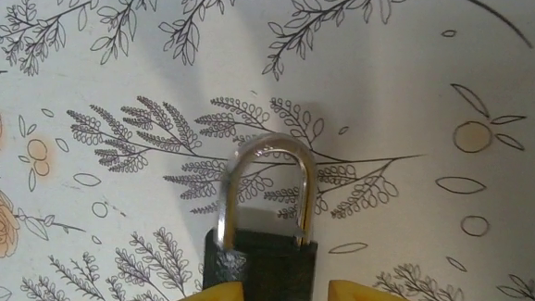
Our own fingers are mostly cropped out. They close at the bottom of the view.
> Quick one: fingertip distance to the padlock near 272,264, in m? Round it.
0.01 m
